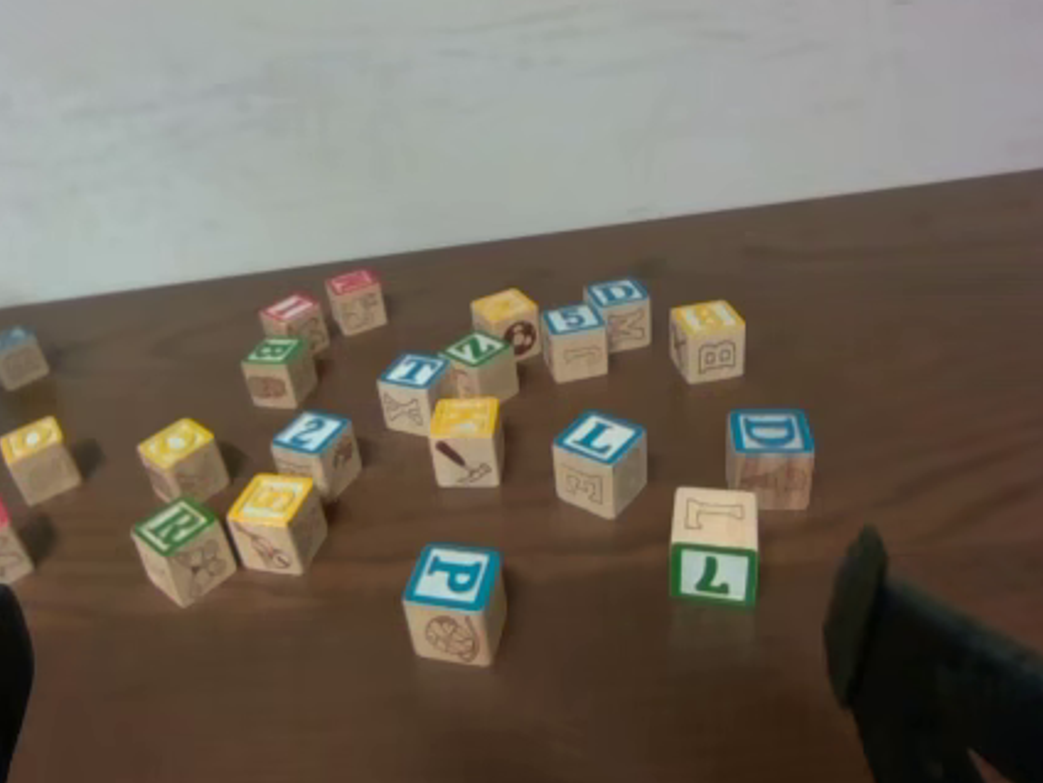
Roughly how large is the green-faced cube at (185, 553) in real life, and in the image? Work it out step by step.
Actual size: about 3.9 cm
Endpoints: (158, 513), (210, 588)
Size in the image = sqrt((210 - 158)^2 + (588 - 513)^2) = 91 px
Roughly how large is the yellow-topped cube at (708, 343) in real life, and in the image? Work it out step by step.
Actual size: about 4.0 cm
Endpoints: (708, 304), (708, 380)
Size in the image = 380 - 304 = 76 px
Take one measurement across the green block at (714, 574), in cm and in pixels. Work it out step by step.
Actual size: about 3.0 cm
Endpoints: (669, 569), (755, 579)
Size in the image = sqrt((755 - 669)^2 + (579 - 569)^2) = 87 px
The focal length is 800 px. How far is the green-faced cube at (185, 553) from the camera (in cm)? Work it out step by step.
Depth = focal length * actual size / size in the image = 800 * 3.9 / 91 = 34.3 cm
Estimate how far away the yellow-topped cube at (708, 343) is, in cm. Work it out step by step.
Depth = focal length * actual size / size in the image = 800 * 4.0 / 76 = 42.1 cm
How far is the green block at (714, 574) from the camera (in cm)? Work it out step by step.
Depth = focal length * actual size / size in the image = 800 * 3.0 / 87 = 27.6 cm
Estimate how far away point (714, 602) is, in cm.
29.8
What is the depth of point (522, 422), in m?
0.415
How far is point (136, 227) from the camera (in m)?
0.623
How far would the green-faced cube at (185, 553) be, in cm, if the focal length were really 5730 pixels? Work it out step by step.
Depth = focal length * actual size / size in the image = 5730 * 3.9 / 91 = 245.6 cm
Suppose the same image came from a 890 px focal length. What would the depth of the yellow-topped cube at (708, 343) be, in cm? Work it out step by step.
Depth = focal length * actual size / size in the image = 890 * 4.0 / 76 = 46.8 cm
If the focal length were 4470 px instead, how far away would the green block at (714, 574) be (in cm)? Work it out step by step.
Depth = focal length * actual size / size in the image = 4470 * 3.0 / 87 = 154.1 cm
